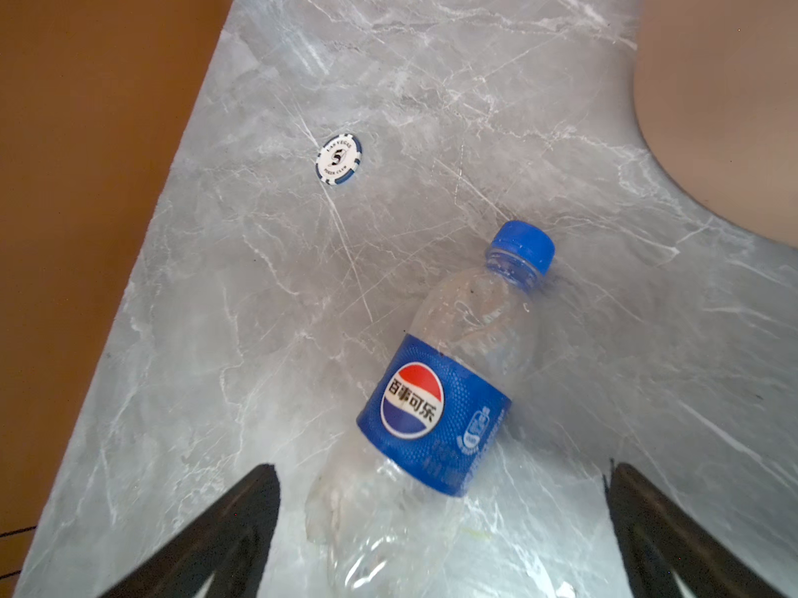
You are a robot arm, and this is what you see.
Which sideways move, left or right, lines the gripper up with the beige bin near column 784, row 94?
=> right
To end up at the beige bin near column 784, row 94, should the blue label near column 431, row 416 be nudged left or right?
=> right
As pictured, is the bottle near column 468, row 314 to the left or the right of the gripper fingers?
=> right
Which vertical direction in the frame gets the bottle near column 468, row 314 over to the beige bin near column 784, row 94?
=> up
